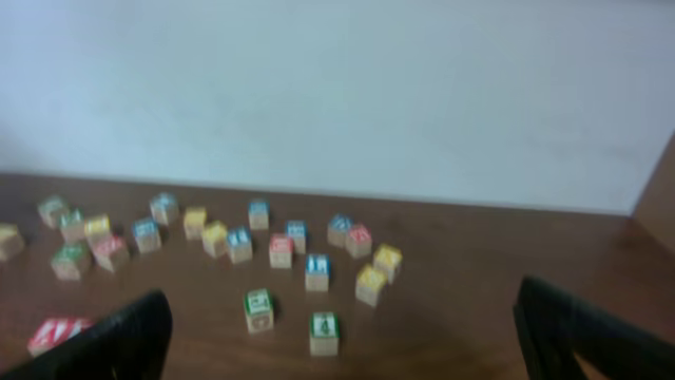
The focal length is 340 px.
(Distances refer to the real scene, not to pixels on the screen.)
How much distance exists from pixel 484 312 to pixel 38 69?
0.777 metres

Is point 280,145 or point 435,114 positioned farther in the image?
point 280,145

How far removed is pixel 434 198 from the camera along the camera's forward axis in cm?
65.5

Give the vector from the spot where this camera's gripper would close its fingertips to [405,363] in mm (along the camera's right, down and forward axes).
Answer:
(80, 160, 284)

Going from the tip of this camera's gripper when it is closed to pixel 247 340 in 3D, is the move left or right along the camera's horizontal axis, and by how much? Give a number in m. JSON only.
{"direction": "left", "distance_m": 0.100}

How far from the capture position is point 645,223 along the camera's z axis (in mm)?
617

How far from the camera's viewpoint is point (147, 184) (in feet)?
2.136

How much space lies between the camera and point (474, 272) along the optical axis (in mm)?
501

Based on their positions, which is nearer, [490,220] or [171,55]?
[171,55]

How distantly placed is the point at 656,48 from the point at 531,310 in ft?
2.103

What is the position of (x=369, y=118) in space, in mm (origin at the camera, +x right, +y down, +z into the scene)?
(60, -117, 578)

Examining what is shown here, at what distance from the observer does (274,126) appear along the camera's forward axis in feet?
1.943

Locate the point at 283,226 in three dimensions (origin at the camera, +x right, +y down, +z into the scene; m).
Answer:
(-0.085, 0.063, 0.569)

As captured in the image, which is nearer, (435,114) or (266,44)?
(266,44)

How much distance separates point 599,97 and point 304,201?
1.694ft

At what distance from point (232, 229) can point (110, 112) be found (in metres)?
0.303

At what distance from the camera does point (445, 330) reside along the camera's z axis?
0.417 meters

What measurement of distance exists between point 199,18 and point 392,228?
44.5 centimetres

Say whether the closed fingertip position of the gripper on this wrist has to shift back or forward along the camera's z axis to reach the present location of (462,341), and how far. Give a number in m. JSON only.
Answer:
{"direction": "forward", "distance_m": 0.311}

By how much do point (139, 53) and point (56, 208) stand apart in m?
0.275

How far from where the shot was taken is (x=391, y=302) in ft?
1.470

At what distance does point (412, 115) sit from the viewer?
22.49 inches

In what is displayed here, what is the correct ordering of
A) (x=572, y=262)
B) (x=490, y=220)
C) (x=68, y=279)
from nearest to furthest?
1. (x=68, y=279)
2. (x=572, y=262)
3. (x=490, y=220)

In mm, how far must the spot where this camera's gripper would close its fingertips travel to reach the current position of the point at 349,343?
335

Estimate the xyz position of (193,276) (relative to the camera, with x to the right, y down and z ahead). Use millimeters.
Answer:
(-193, 120, 468)

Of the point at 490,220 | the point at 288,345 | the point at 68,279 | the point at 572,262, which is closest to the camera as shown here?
the point at 288,345

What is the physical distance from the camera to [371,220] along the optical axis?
59.6 centimetres
